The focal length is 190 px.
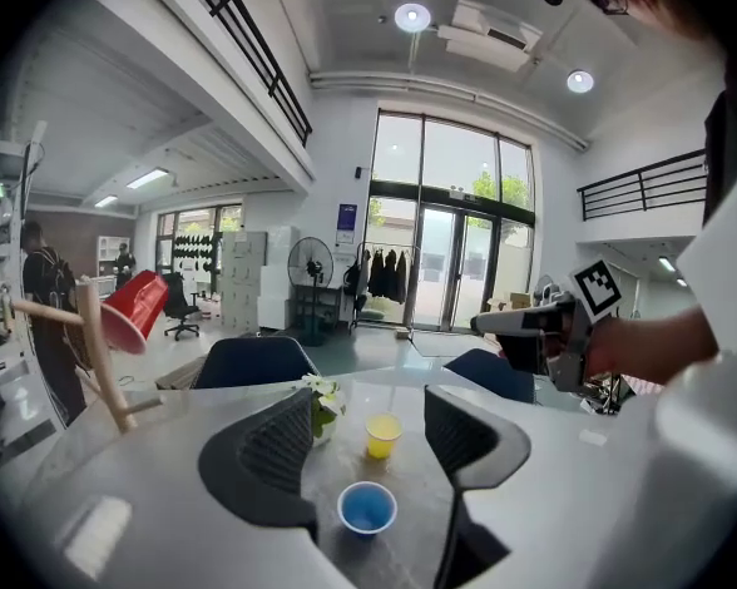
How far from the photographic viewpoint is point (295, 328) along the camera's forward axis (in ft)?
9.69

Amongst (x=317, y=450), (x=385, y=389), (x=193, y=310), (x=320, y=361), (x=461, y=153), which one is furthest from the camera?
(x=461, y=153)

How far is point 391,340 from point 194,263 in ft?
15.19

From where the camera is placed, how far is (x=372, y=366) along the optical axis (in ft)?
7.02

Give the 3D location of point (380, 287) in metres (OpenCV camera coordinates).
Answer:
(0.187, -0.110, 2.971)

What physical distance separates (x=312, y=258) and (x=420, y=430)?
2.46 meters

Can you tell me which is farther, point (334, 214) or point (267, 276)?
point (334, 214)

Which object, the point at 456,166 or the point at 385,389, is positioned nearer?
the point at 385,389

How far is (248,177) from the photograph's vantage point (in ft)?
9.20

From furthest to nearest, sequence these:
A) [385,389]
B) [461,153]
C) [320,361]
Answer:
[461,153] > [320,361] > [385,389]

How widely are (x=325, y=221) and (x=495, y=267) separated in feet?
11.08

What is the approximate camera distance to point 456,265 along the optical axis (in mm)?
3391

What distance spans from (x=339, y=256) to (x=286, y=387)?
2829 millimetres

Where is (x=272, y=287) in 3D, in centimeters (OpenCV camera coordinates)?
(-150.3, -10.9, 278.1)

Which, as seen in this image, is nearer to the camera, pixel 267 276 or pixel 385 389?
pixel 385 389

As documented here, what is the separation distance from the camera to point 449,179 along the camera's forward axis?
3171mm

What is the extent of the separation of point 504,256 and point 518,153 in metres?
2.55

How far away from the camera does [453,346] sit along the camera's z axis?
113.41 inches

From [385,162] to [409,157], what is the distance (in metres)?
0.48

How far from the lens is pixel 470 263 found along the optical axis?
3394 millimetres

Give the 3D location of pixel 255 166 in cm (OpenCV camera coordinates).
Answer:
(-183.2, -208.3, 244.1)

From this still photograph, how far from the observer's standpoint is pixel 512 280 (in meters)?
3.39

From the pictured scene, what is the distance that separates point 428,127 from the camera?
3039 mm
